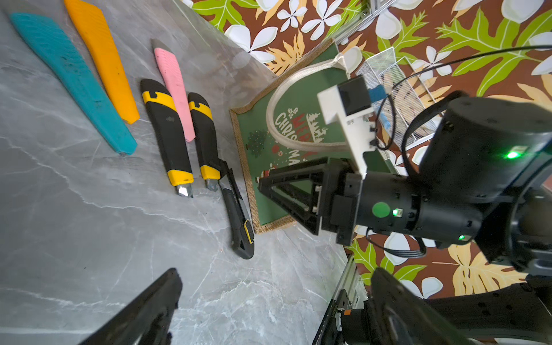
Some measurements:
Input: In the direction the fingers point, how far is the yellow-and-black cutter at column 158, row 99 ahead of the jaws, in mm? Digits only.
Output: 209
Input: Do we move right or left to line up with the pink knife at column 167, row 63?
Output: left
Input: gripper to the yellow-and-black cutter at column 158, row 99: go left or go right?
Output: left
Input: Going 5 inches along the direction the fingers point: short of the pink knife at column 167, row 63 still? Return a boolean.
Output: true
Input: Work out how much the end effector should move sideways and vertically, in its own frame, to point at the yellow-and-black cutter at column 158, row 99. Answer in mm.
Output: 156 to the left, 51 up
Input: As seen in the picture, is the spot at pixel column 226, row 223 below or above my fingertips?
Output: above
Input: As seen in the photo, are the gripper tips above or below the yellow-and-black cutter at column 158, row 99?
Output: below
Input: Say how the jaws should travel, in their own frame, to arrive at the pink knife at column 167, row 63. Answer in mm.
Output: 166 to the left, 91 up, 276 forward
